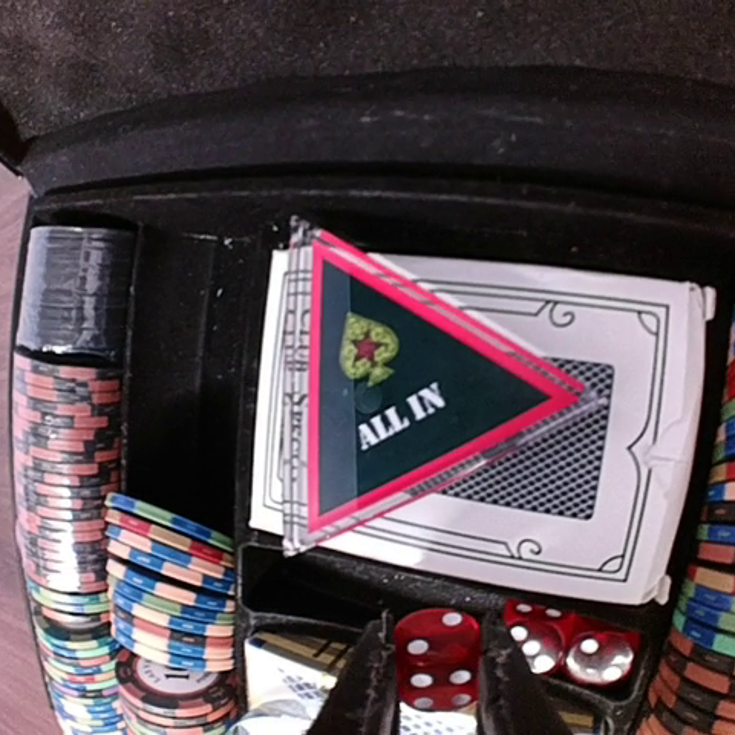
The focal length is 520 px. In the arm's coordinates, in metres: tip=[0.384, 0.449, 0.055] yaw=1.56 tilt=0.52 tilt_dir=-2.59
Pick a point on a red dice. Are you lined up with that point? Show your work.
Red dice: at (440, 639)
Spot straight below the gripper: (436, 642)
Offset right in the picture: about 0.003 m
Offset up in the picture: about 0.005 m
Picture right, in the arm's axes = (cos(yaw), sin(yaw)) = (cos(1.56), sin(1.56)) = (0.011, 1.000)
Picture up, in the arm's axes = (-sin(yaw), cos(yaw)) = (-1.000, 0.011)
Move = offset right * picture right + offset up * picture up = 0.003 * (0.011, 1.000) + 0.005 * (-1.000, 0.011) = (-0.005, 0.003) m
Target = tip + move = (0.384, 0.449) + (-0.005, 0.003) = (0.379, 0.452) m
Length of the move = sqrt((-0.005)^2 + 0.003^2) = 0.006 m
Lined up (within 0.02 m)? 0.006 < 0.02, so yes
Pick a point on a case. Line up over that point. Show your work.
Case: at (137, 118)
Spot straight below the gripper: (436, 642)
Offset right in the picture: about -0.072 m
Offset up in the picture: about 0.117 m
Picture right, in the arm's axes = (cos(yaw), sin(yaw)) = (cos(1.56), sin(1.56)) = (0.011, 1.000)
Picture up, in the arm's axes = (-sin(yaw), cos(yaw)) = (-1.000, 0.011)
Move = offset right * picture right + offset up * picture up = -0.072 * (0.011, 1.000) + 0.117 * (-1.000, 0.011) = (-0.118, -0.071) m
Target = tip + move = (0.384, 0.449) + (-0.118, -0.071) = (0.266, 0.378) m
Length of the move = sqrt((-0.118)^2 + (-0.071)^2) = 0.138 m
Lined up before the move (within 0.02 m)? 0.138 >= 0.02, so no
